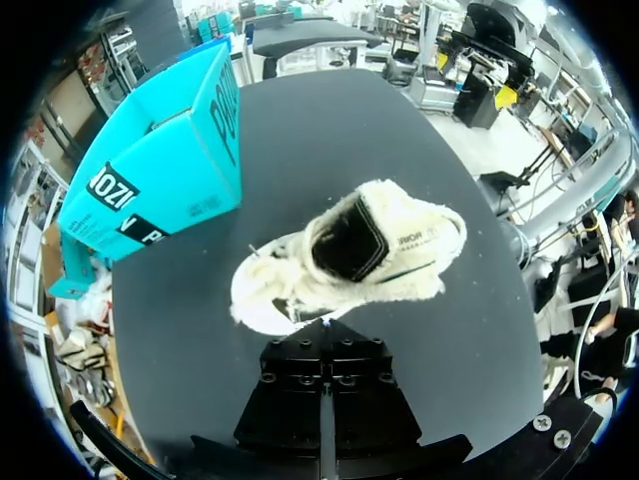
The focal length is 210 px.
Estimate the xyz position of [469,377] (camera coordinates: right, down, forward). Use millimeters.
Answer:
(179, 165, 186)

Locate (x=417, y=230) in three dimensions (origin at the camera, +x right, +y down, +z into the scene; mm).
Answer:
(100, -20, 222)

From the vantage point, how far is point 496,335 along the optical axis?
20.4 centimetres

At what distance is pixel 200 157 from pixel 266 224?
11.9cm

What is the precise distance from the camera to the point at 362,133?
0.326 meters

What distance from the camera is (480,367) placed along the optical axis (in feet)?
0.621

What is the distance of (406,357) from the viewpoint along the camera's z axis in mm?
201

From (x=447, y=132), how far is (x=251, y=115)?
181.3 cm

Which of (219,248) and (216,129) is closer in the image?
(216,129)

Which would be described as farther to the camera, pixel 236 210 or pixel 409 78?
pixel 409 78

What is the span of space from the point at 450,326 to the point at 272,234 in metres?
0.248

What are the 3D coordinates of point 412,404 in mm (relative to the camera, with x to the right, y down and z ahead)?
(96, 179, 179)

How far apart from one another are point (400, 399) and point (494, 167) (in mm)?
2095

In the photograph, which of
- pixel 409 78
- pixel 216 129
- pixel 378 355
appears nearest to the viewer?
pixel 378 355

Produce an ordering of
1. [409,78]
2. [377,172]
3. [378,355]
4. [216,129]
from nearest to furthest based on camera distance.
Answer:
1. [378,355]
2. [216,129]
3. [377,172]
4. [409,78]

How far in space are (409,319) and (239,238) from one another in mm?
228

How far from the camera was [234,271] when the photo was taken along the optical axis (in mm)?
236

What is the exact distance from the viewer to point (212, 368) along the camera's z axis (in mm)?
191

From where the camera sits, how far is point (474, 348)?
0.200 meters

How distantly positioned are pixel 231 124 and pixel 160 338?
1.105 ft

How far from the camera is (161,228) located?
0.749 ft

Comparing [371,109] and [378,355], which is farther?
[371,109]

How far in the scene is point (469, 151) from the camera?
1.391 meters
